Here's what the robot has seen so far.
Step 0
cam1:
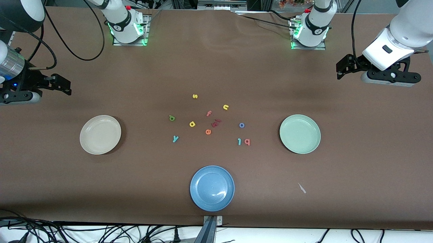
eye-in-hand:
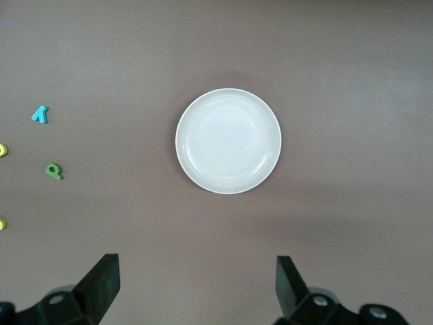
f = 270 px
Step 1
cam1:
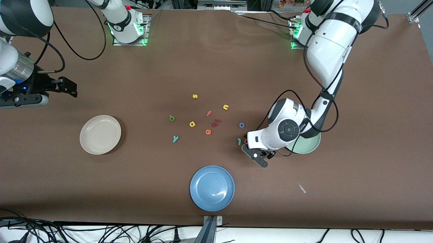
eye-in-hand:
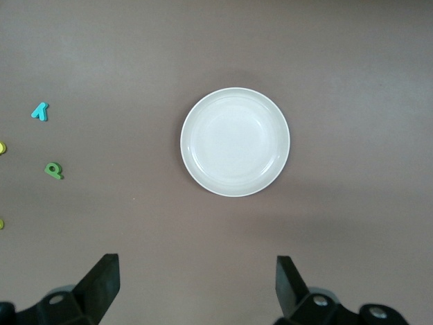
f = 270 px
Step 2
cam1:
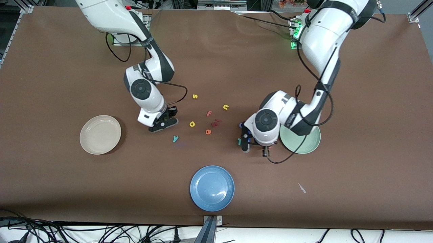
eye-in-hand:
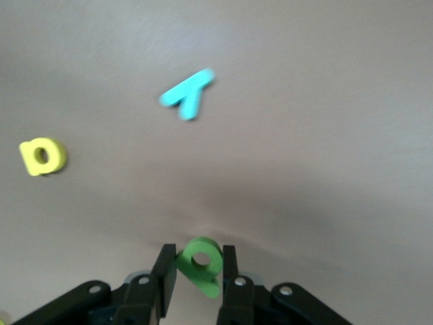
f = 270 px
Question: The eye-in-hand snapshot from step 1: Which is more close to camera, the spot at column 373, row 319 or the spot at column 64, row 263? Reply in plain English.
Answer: the spot at column 373, row 319

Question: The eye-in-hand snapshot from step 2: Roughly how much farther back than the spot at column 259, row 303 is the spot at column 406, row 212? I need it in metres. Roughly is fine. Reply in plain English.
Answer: Something like 0.08 m.

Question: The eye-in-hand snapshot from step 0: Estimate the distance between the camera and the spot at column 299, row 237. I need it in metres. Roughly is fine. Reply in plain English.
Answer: I'd say 0.56 m.

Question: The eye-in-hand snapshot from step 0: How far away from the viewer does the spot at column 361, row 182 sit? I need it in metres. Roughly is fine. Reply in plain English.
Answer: It's 0.54 m away.

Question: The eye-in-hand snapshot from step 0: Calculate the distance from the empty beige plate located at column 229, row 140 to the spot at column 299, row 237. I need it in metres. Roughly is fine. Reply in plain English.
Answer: They're about 0.25 m apart.

